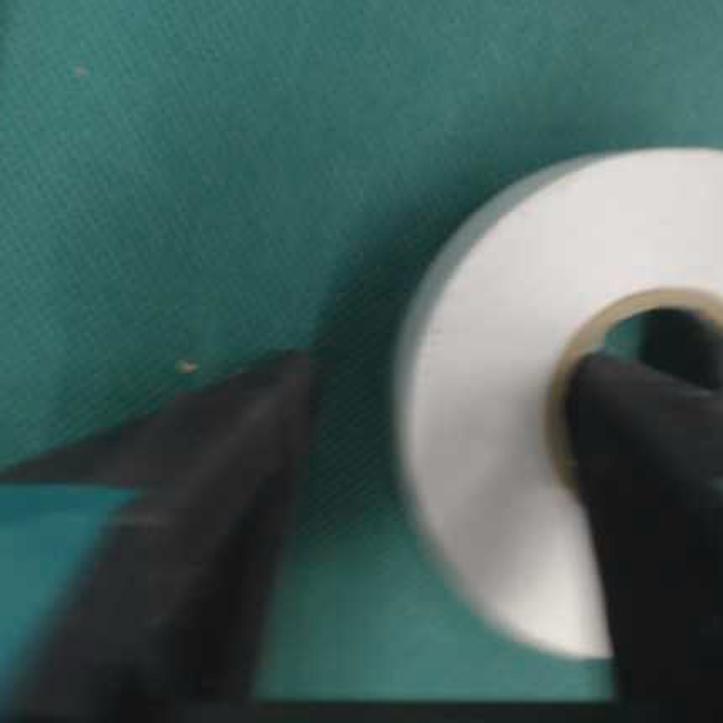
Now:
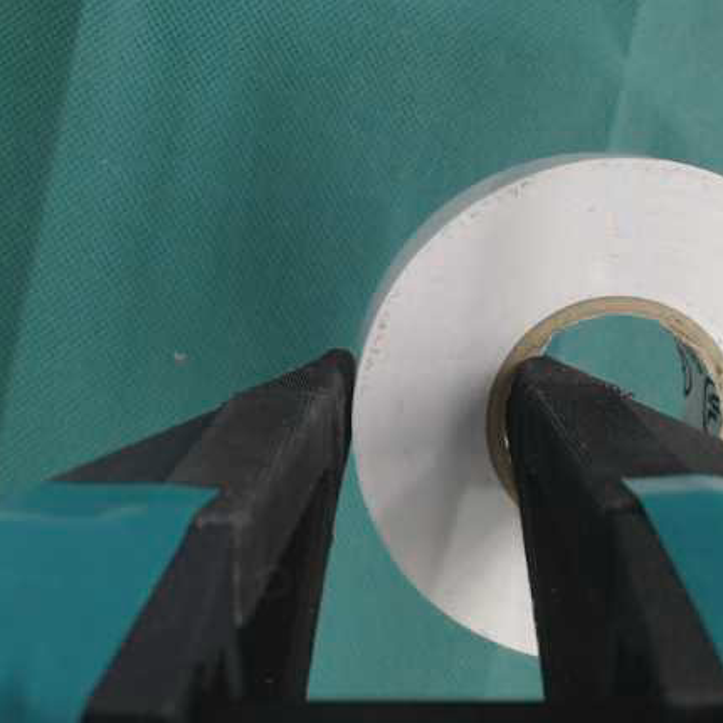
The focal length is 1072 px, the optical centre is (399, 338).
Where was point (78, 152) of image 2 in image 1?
[50, 41]
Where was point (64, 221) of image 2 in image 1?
[29, 147]
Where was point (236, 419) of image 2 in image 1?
on the gripper
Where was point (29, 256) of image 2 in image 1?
out of view
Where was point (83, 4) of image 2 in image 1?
out of view
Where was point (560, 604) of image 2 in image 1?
on the gripper
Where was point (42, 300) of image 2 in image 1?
out of view
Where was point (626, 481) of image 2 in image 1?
on the gripper
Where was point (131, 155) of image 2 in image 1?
[132, 49]
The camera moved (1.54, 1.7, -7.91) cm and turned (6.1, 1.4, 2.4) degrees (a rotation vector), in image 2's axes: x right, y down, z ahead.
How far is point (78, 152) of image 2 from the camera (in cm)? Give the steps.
Match in image 1: (50, 41)
Lens distortion: small
Without the rotation = (50, 41) rotated by (-6.1, -1.4, -2.4) degrees = (19, 174)
Shift in x = 19 - 78 = -59 px
Pixels from centre = 19 - 399 = -380 px
Depth = (focal length · move right - pixels from centre · move ahead) / shift = (1072 · 1.54 - (-380) · (-7.91)) / (-59) = (1650.88 - 3005.8) / (-59) = -1354.92 / (-59) = 23.0 cm
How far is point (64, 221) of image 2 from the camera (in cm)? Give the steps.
Match in image 1: (29, 147)
Lens distortion: small
Without the rotation = (29, 147) rotated by (-6.1, -1.4, -2.4) degrees = (-1, 278)
Shift in x = -1 - 64 = -65 px
Pixels from centre = -1 - 399 = -400 px
Depth = (focal length · move right - pixels from centre · move ahead) / shift = (1072 · 1.54 - (-400) · (-7.91)) / (-65) = (1650.88 - 3164) / (-65) = -1513.12 / (-65) = 23.3 cm
